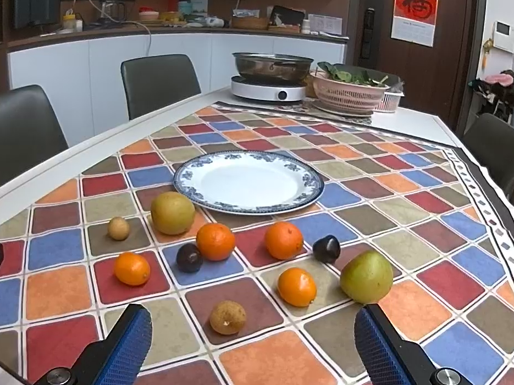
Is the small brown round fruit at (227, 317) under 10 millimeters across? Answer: No.
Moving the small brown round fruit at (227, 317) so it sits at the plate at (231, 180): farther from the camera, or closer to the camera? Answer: Farther.
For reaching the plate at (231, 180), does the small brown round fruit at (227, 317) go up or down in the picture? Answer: Up.
